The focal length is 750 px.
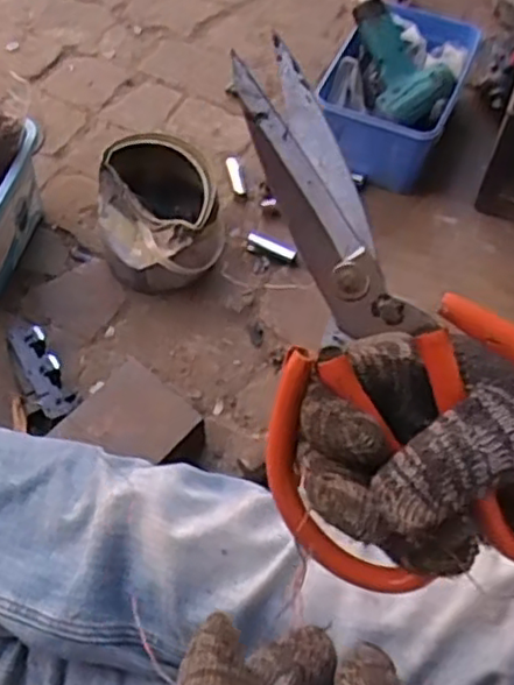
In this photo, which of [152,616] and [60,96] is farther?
[60,96]

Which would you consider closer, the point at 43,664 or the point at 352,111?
the point at 43,664

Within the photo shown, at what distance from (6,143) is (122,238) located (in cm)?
18.2

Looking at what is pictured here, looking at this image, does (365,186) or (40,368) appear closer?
(40,368)

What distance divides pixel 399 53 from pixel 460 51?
0.094 m

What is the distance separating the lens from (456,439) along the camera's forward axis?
0.812 feet

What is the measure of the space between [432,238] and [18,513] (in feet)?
2.258

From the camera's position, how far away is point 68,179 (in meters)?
1.048

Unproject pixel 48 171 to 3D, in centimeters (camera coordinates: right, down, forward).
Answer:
(-30.1, -24.6, 105.5)

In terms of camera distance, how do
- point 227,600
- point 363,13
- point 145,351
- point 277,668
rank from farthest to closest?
point 363,13 > point 145,351 > point 227,600 > point 277,668

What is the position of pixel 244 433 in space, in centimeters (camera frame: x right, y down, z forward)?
(-1.6, 10.7, 91.0)

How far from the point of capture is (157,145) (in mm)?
929

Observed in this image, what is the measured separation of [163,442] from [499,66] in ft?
2.558

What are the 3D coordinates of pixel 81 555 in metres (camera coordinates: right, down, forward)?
(-0.130, 0.155, 0.564)

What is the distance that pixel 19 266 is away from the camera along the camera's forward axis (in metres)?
0.981

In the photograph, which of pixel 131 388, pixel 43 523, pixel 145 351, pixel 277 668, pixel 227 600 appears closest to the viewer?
pixel 277 668

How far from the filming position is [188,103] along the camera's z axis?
113.2cm

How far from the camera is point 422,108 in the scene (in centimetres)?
107.1

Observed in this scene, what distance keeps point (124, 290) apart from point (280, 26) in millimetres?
544

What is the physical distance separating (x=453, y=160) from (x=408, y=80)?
0.133 m

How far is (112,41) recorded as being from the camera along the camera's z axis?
117.5 centimetres

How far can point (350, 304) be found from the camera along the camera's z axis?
0.258 metres

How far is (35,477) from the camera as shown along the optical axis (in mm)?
618
